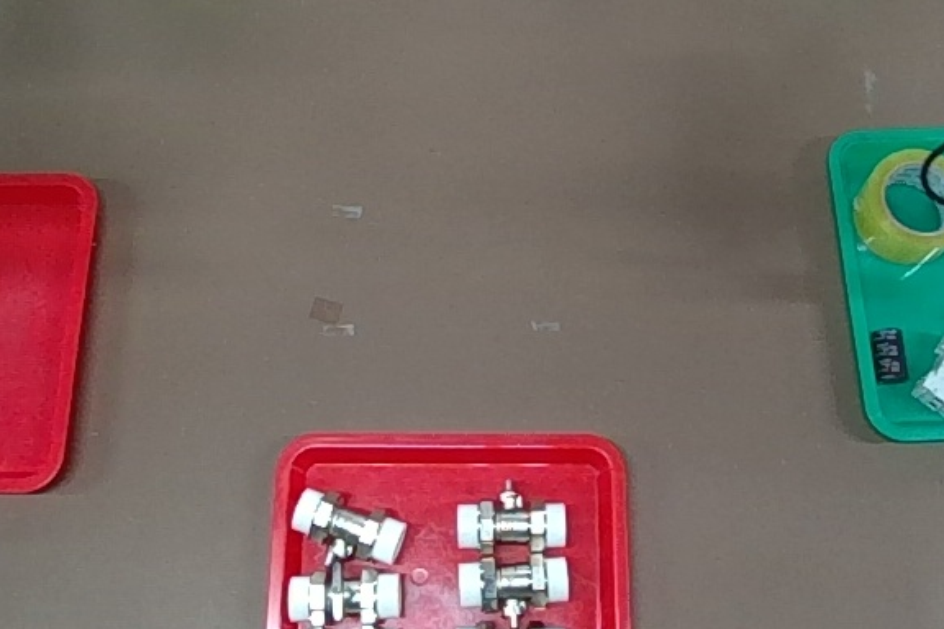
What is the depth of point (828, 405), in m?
1.078
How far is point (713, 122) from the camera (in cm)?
118.5
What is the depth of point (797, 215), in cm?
114.6
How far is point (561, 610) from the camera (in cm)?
101.0
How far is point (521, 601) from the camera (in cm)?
98.1
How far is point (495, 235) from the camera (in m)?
1.142
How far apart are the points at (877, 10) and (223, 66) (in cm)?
74.5
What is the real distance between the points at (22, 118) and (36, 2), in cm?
15.0
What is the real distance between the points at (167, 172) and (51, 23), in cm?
24.2
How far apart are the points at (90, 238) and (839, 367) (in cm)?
78.7
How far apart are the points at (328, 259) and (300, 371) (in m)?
0.123
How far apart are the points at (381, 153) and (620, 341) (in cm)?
33.2
